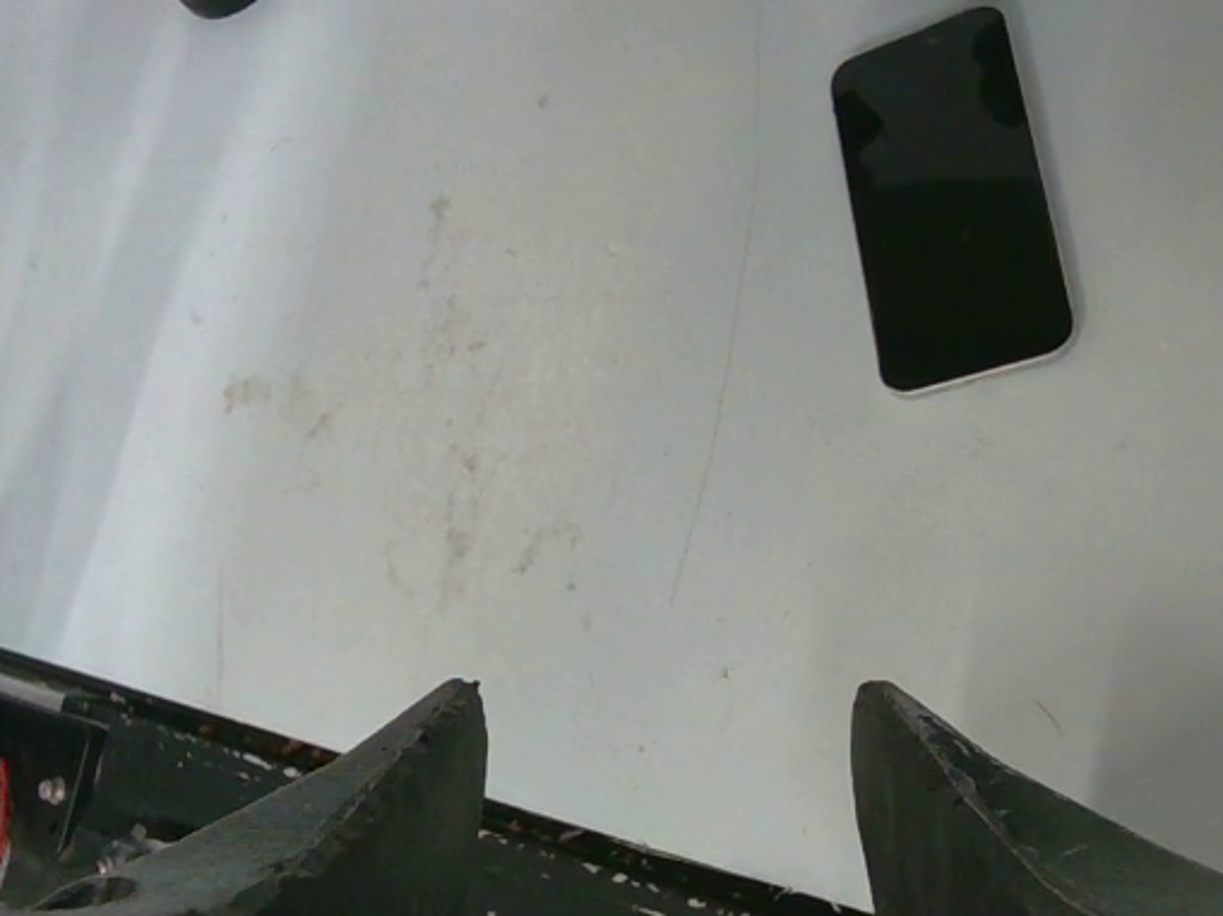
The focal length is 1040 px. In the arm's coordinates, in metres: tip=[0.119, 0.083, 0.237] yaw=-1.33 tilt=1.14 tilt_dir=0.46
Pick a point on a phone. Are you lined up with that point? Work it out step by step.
Phone: pixel (962, 263)
Going straight down, the gripper lands at: (972, 756)
Offset right in the image ≈ 0.011 m
Offset up in the image ≈ 0.180 m
Image right, in the arm's axes = (cos(yaw), sin(yaw)) = (cos(-1.33), sin(-1.33)) = (0.238, -0.971)
Image up, in the arm's axes = (-sin(yaw), cos(yaw)) = (0.971, 0.238)
Move = offset right · image right + offset up · image up = 0.011 · (0.238, -0.971) + 0.180 · (0.971, 0.238) = (0.177, 0.032) m
Target = tip + move = (0.119, 0.083) + (0.177, 0.032) = (0.296, 0.115) m
Length of the move = √(0.177² + 0.032²) = 0.180 m
Lined up (within 0.02 m)? 0.180 ≥ 0.02, so no
